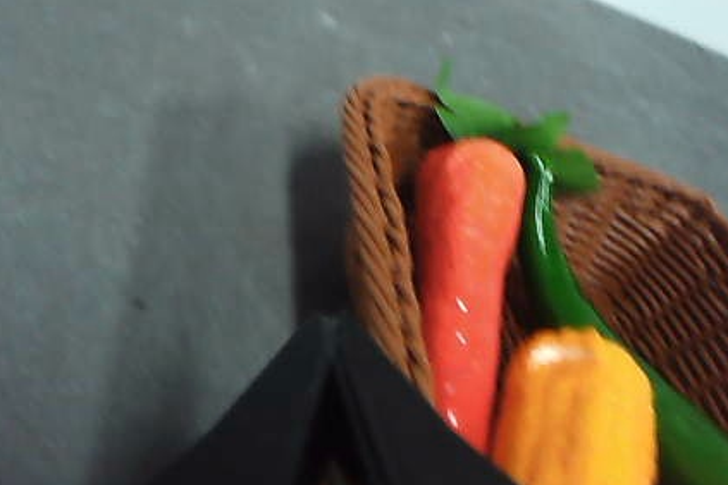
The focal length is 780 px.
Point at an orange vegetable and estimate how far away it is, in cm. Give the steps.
Location: (577, 415)
Edge pixels: (497, 432), (654, 442)
Size in pixels = √((654 − 497)² + (442 − 432)²) = 157 px
Actual size ≈ 4.7 cm
Depth = focal length × actual size ÷ size in pixels = 780 × 4.7 ÷ 157 = 23.4 cm
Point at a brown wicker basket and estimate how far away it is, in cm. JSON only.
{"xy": [672, 274], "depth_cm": 35.7}
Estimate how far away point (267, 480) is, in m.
0.078
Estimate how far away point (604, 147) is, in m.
0.535
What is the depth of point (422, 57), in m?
0.518
